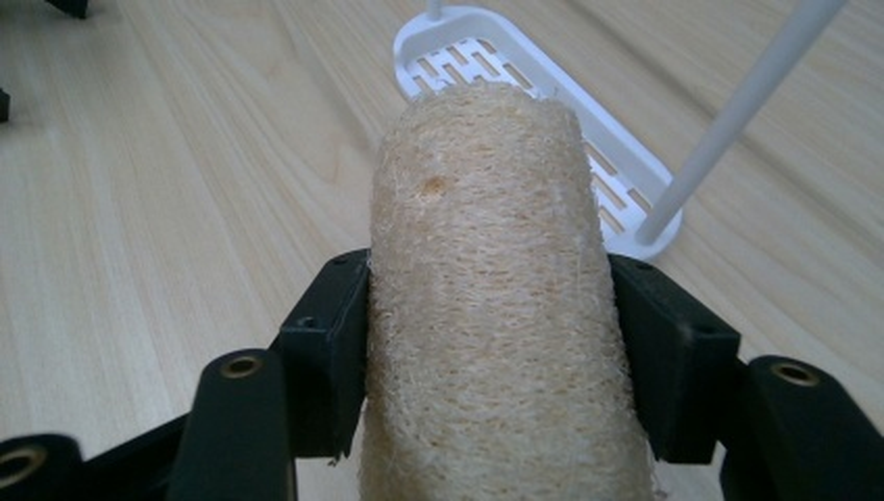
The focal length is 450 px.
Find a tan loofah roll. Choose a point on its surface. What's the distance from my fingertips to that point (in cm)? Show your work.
Where the fingertips would meet: pixel (476, 285), depth: about 11.2 cm
Tan loofah roll: pixel (490, 282), depth: about 7.5 cm
Ahead = object depth - fingertip depth = 7.5 - 11.2 = -3.7 cm
Right of the fingertips: about -0.1 cm
Down from the fingertips: about -0.3 cm
Distance = sqrt(ahead^2 + right^2 + down^2) = sqrt((-3.7)^2 + (-0.1)^2 + (-0.3)^2) = 3.7 cm
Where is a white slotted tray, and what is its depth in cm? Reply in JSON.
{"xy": [614, 178], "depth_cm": 20.2}
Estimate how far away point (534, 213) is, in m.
0.081
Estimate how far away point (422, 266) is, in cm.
8.1
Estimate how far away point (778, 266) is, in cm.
18.4
